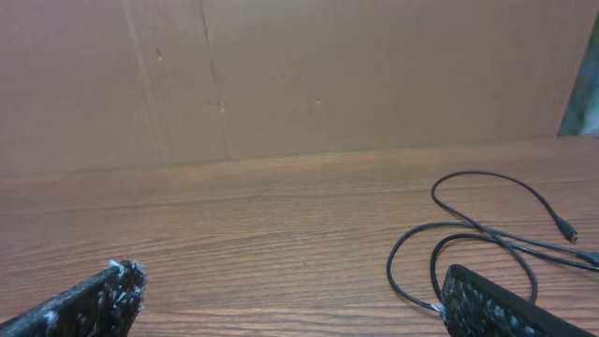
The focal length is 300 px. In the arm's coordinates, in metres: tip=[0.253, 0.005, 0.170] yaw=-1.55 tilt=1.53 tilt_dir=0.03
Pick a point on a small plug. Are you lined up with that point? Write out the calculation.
Small plug: at (568, 232)
Spot straight below the gripper: below the image
Error right in the image ≈ 0.295 m
Error up in the image ≈ 0.211 m
Image right, in the arm's axes = (cos(yaw), sin(yaw)) = (cos(-1.55), sin(-1.55)) = (0.021, -1.000)
Image up, in the arm's axes = (-sin(yaw), cos(yaw)) = (1.000, 0.021)
Move = error right × image right + error up × image up = 0.295 × (0.021, -1.000) + 0.211 × (1.000, 0.021) = (0.217, -0.291) m
Target = tip + move = (0.253, 0.005) + (0.217, -0.291) = (0.470, -0.286) m
Distance to move = √(0.217² + (-0.291)²) = 0.363 m
Lined up (within 0.02 m)? 0.363 ≥ 0.02, so no
